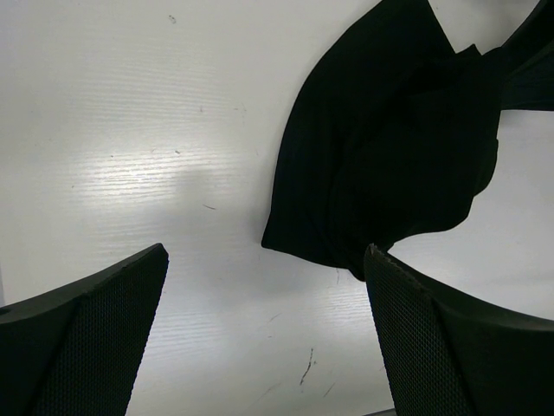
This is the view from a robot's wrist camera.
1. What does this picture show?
A crumpled piece of black fabric lies on a scuffed white surface, with two dark gripper fingers reaching in from the bottom corners.
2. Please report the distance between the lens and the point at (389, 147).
33.1 centimeters
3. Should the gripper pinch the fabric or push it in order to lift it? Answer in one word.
Pinch
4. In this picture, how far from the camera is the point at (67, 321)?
7.9 centimeters
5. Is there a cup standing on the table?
No, there is no cup in view.
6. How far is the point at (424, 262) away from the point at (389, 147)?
14.0 centimeters
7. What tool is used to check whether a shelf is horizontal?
A spirit level
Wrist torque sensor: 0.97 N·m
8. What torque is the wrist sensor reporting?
The wrist sensor is reporting 0.97 N·m.
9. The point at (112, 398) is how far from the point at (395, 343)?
8.8 centimeters
